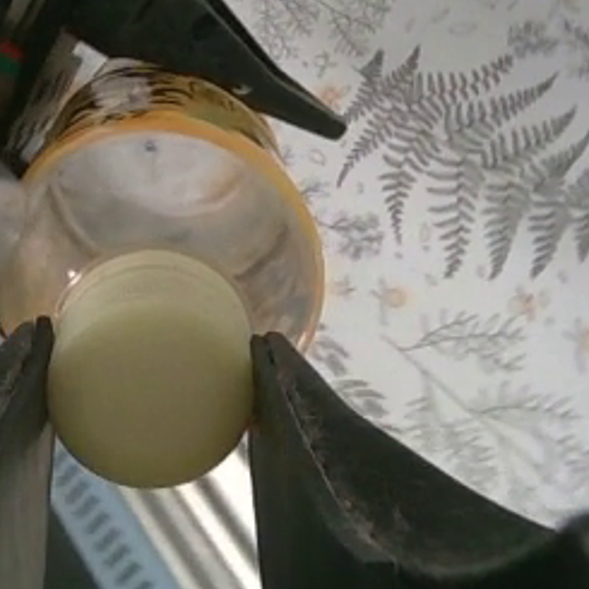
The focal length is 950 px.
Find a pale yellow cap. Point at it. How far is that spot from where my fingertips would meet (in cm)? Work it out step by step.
Where the fingertips would meet: at (154, 344), depth ~ 14.9 cm
Pale yellow cap: at (150, 371), depth ~ 13.1 cm
Ahead = object depth - fingertip depth = 13.1 - 14.9 = -1.8 cm
Right of the fingertips ~ 0.0 cm
Down from the fingertips ~ 0.2 cm
Total distance = sqrt(ahead**2 + right**2 + down**2) = sqrt((-1.8)**2 + 0.0**2 + 0.2**2) = 1.8 cm
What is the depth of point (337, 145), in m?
0.476
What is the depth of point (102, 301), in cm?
13.2
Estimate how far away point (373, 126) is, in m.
0.467
